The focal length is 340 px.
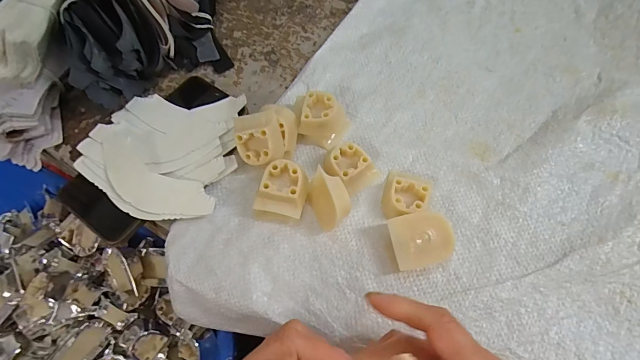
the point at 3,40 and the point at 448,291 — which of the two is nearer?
the point at 448,291

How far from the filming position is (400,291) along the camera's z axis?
0.251m

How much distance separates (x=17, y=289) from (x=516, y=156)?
48.7cm

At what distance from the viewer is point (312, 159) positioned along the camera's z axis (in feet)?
1.004

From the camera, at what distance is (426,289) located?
252mm

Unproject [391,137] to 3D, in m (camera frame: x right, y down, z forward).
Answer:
(0.066, -0.039, 0.310)

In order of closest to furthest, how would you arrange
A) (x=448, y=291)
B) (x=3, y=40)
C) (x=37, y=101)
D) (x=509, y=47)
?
(x=448, y=291)
(x=3, y=40)
(x=37, y=101)
(x=509, y=47)

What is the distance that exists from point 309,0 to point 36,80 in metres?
0.288

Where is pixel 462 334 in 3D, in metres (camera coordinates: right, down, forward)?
(0.072, 0.079, 0.171)

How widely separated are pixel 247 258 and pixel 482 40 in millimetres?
324

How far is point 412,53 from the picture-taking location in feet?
1.134

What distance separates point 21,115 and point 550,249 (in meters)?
0.467

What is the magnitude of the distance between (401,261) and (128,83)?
0.968 feet

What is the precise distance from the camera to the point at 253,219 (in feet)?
0.912

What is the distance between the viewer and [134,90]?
326 millimetres

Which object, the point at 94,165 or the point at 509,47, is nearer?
the point at 94,165

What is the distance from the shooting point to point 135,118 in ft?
1.023

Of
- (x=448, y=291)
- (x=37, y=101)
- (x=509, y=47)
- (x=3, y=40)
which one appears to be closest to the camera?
(x=448, y=291)

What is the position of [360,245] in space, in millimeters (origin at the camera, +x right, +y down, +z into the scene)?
(33, 52, 268)

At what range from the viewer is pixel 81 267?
14.33 inches

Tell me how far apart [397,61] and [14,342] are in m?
0.490

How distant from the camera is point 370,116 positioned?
32.1cm
